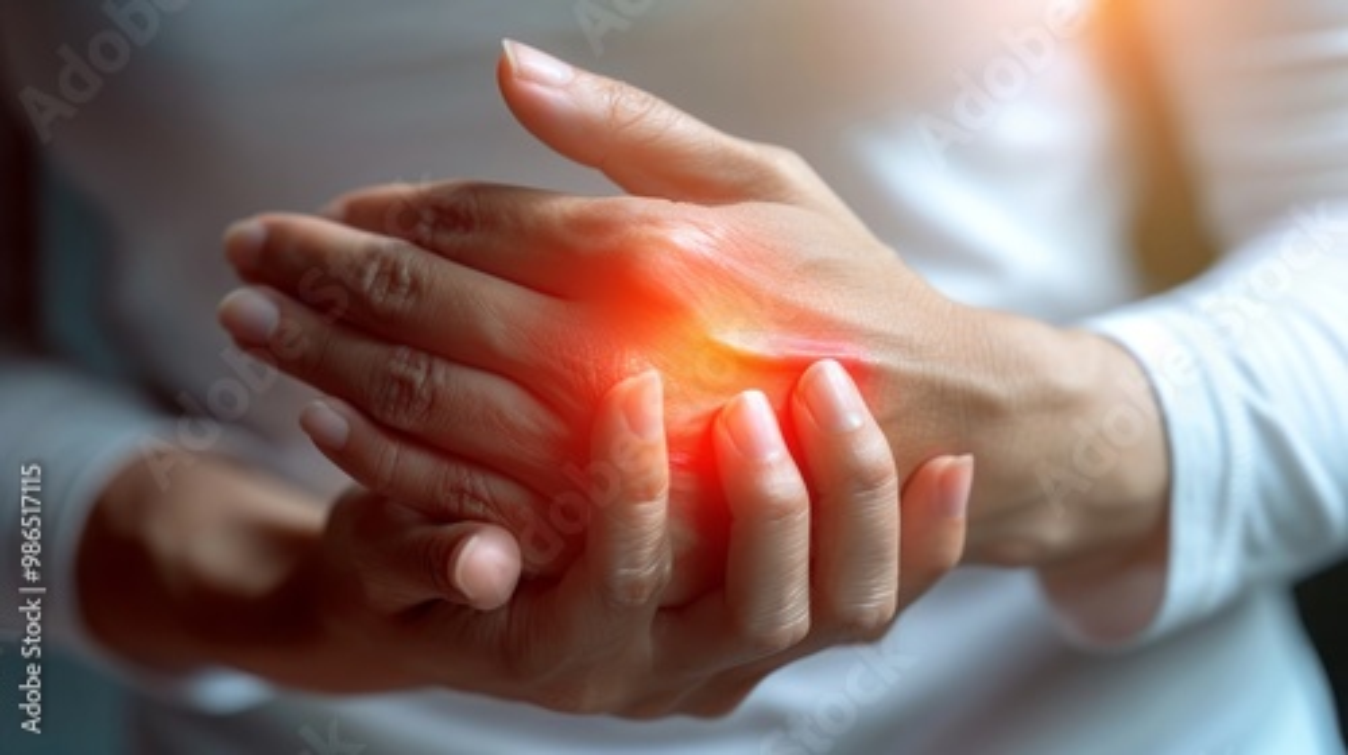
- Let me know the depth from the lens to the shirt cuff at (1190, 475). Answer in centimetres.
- Estimated at 50.7 centimetres.
